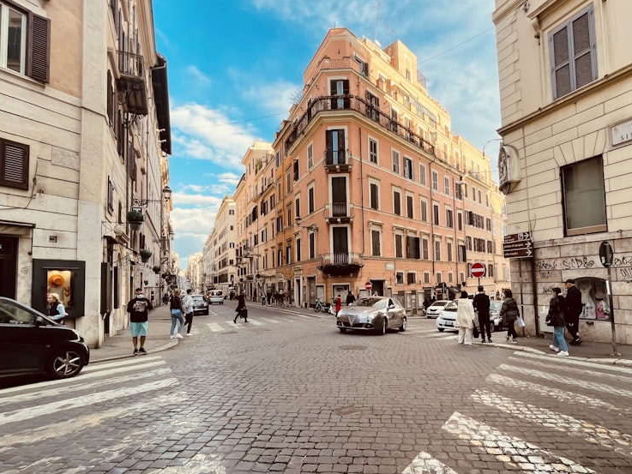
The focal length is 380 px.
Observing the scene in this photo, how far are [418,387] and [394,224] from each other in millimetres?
28192

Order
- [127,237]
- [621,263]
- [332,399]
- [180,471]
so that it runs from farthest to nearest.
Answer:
1. [127,237]
2. [621,263]
3. [332,399]
4. [180,471]

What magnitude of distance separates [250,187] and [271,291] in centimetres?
2242

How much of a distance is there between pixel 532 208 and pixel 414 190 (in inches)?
973

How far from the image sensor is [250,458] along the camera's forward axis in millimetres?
3674

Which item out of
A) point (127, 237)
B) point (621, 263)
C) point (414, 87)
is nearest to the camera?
point (621, 263)

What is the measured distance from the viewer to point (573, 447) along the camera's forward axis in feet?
11.7

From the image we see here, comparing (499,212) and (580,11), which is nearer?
(580,11)

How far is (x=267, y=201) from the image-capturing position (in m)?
49.4

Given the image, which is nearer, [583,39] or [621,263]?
[621,263]

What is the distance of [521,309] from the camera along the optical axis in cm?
1241

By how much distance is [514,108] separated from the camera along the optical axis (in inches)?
532

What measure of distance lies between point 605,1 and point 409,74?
1289 inches

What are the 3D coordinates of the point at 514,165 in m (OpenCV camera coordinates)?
(7.25, -2.60, 13.25)

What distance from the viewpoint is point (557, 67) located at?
12077 mm

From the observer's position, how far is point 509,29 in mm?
13909

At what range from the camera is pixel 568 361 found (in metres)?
8.22

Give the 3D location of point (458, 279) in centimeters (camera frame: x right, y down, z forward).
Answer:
(1621, 490, 4093)

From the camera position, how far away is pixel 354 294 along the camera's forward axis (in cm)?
2973

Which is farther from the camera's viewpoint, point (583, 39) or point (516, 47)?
point (516, 47)

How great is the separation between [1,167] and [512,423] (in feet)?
42.3

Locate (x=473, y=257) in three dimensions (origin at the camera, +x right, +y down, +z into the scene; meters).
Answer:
(19.63, 2.60, 44.74)

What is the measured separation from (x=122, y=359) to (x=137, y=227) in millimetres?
13594
